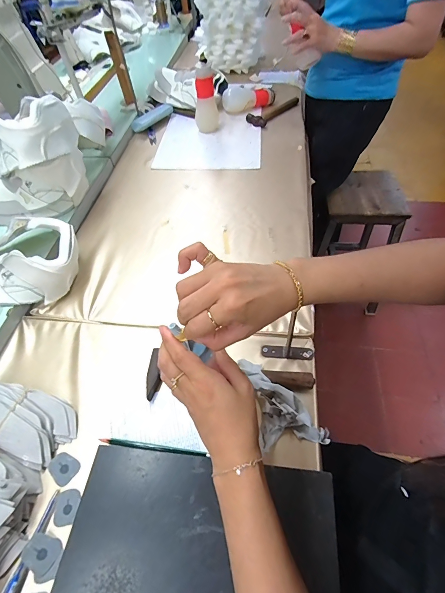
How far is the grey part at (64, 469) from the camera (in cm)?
42.4
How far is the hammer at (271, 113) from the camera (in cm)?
100.5
